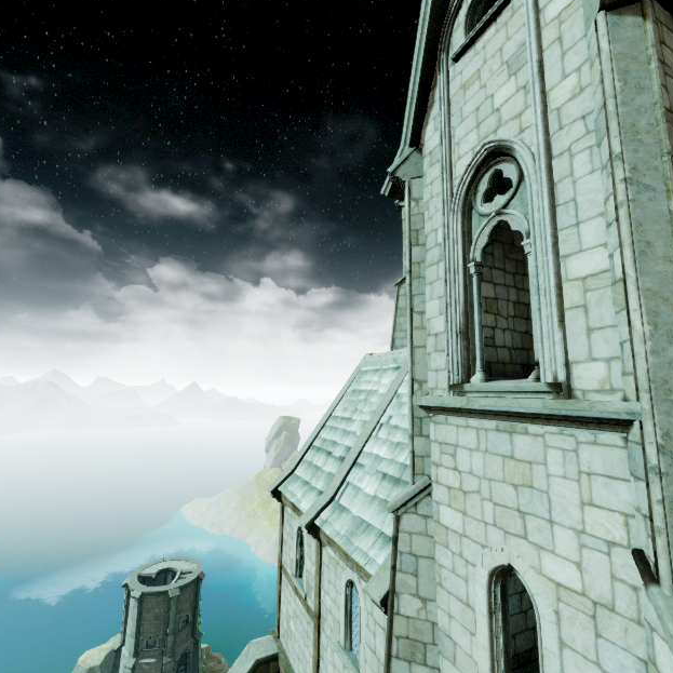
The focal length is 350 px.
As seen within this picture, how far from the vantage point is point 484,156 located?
19.9 feet

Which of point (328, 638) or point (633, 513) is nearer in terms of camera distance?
point (633, 513)

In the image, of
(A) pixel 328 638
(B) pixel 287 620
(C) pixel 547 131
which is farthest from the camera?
(B) pixel 287 620

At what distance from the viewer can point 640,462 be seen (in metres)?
3.60

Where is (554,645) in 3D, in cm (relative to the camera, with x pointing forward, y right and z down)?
(435, 273, 388)

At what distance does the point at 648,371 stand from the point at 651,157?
2.37 meters

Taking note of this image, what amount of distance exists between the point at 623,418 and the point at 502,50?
6.14m

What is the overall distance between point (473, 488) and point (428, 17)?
914 cm

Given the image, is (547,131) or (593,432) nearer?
(593,432)

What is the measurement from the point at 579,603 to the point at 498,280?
19.3ft

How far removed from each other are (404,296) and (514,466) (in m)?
12.5

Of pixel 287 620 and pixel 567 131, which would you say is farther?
pixel 287 620

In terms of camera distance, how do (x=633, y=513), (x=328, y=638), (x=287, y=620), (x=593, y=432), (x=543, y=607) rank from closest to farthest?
1. (x=633, y=513)
2. (x=593, y=432)
3. (x=543, y=607)
4. (x=328, y=638)
5. (x=287, y=620)

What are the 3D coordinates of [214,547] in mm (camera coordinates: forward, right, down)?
(77009, -27424, 47303)

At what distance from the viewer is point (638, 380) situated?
3598 millimetres

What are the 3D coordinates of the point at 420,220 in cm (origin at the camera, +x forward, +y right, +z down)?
(740, 179, -246)

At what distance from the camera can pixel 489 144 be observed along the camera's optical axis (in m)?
5.95

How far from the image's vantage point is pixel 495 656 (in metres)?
5.14

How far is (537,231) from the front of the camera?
198 inches

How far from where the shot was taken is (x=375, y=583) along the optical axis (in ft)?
23.7

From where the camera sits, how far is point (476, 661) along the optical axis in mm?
5343

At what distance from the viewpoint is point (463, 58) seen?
6.76 metres

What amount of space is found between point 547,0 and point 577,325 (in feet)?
16.1
